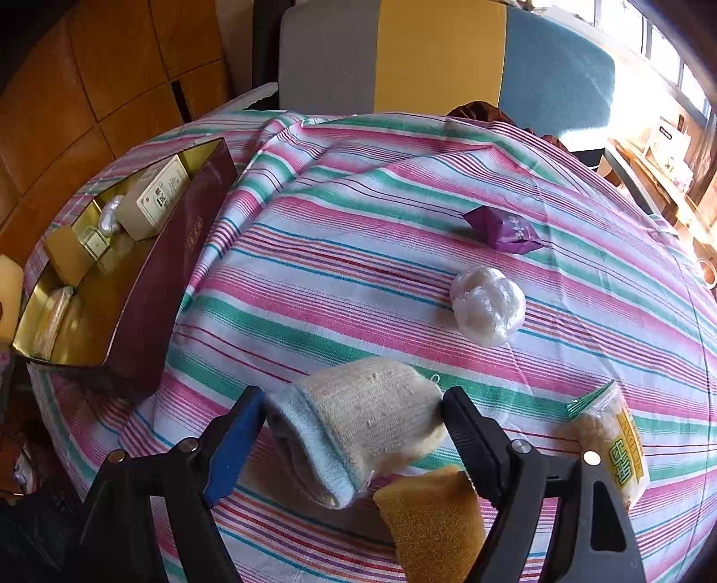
please estimate depth for point [366, 258]
[centimeters] Roughly is fine.
Answer: 20 centimeters from the camera.
Are the camera and the rolled sock near [358, 425] more than 6.6 centimeters apart? Return a boolean.
Answer: true
Estimate the distance from the camera to point [549, 120]. [centimeters] Roughly is fine.
Answer: It's 50 centimeters away.
Work out how far the striped tablecloth near [340, 268] is from the camera's viewpoint. [centimeters] Roughly is fine.
Answer: The depth is 20 centimeters.
closer to camera: the white wrapped ball near [488, 305] or point [503, 232]?
Answer: The closer one is the white wrapped ball near [488, 305].
